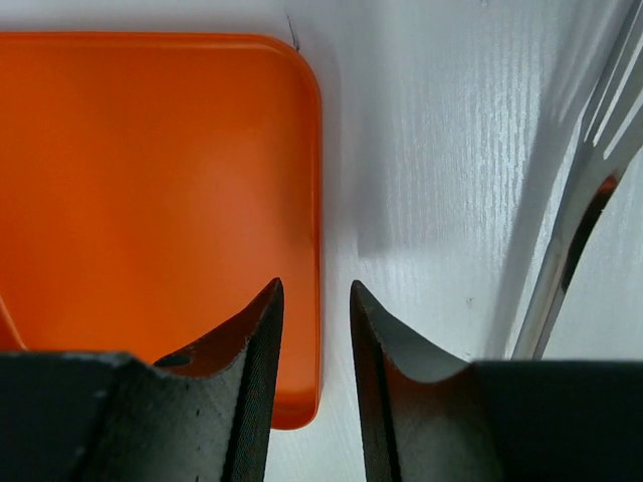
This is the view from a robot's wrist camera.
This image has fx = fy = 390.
Q1. Quick one: depth of point (421, 218)?
Options: 9.5cm | 23.7cm | 15.0cm
A1. 15.0cm

Q2. Quick one: depth of point (495, 230)?
Options: 25.7cm | 44.7cm | 14.7cm
A2. 14.7cm

Q3. Quick one: depth of point (150, 121)?
Options: 22.0cm | 15.0cm | 10.2cm | 7.0cm
A3. 15.0cm

Q4. Quick one: depth of point (521, 108)?
Options: 12.7cm | 26.6cm
A4. 12.7cm

Q5. Quick one: depth of point (137, 91)?
Options: 26.4cm | 8.0cm | 4.4cm | 14.6cm
A5. 14.6cm

Q6. Quick one: depth of point (420, 290)?
Options: 16.5cm | 23.1cm
A6. 16.5cm

Q7. Under 2cm from the camera, point (562, 367)?
Options: Yes | No
A7. No

Q8. how far point (137, 91) from point (421, 218)
Options: 7.8cm | 26.3cm | 17.5cm | 11.7cm
A8. 11.7cm

